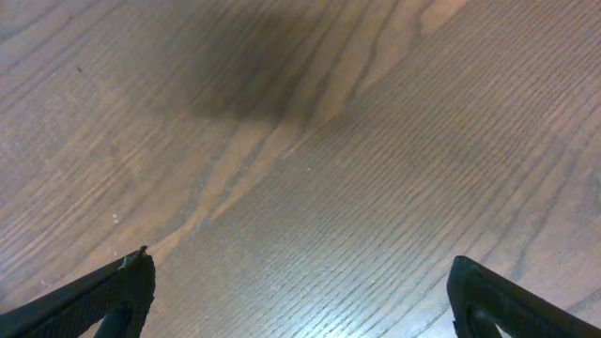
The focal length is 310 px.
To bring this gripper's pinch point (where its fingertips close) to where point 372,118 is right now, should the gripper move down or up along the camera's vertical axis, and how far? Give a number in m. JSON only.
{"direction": "up", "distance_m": 0.073}

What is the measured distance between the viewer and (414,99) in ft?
0.77

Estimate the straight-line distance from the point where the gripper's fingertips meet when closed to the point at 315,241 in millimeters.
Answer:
143

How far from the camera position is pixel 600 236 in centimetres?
21.9

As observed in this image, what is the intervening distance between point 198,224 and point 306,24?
183 mm

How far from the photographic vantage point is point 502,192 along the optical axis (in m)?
0.23

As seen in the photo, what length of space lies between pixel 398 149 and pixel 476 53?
9.5cm

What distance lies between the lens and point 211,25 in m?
0.25

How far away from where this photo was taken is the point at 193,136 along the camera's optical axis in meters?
0.25

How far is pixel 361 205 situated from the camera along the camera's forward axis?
234 millimetres

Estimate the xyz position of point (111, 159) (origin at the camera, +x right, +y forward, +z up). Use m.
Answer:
(-0.156, 0.253, 0.007)

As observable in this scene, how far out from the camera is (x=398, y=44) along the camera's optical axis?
9.35 inches

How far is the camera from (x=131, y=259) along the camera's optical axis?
0.09 m

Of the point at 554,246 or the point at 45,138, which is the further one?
the point at 45,138

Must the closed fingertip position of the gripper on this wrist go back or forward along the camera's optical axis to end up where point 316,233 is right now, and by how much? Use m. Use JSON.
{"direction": "forward", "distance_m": 0.141}

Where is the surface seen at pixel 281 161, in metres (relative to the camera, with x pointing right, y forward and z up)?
(-0.013, 0.241, 0.004)

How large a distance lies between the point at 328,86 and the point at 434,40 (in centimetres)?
8.9

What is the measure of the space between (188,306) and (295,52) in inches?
8.68

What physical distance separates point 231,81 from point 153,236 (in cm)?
14.1

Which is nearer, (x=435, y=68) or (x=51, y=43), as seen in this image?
(x=435, y=68)

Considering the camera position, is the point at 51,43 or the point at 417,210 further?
the point at 51,43

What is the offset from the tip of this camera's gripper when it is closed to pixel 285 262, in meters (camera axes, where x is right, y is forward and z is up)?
(-0.009, 0.141, -0.039)

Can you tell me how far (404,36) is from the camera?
237 mm

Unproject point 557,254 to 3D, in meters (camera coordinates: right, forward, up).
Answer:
(0.190, 0.220, -0.064)

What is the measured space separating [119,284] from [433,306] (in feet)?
0.72
